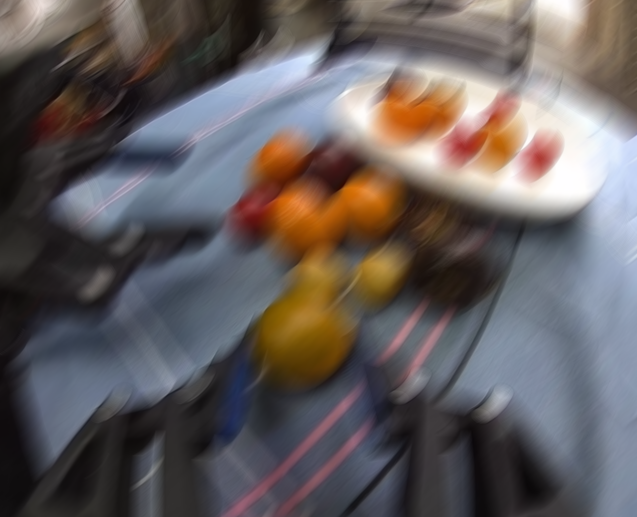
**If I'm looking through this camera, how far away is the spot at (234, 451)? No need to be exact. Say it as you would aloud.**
four inches

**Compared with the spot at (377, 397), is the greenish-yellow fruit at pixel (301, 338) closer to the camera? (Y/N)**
N

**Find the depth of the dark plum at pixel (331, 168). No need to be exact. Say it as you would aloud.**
seven inches

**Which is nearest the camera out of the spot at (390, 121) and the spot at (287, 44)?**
the spot at (390, 121)

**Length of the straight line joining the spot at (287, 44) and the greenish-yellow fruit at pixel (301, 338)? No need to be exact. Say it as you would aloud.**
sixty-nine inches

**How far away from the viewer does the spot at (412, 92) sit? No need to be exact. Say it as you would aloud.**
nine inches

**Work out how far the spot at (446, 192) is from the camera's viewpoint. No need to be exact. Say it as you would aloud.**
six inches

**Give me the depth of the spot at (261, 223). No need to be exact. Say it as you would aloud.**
seven inches

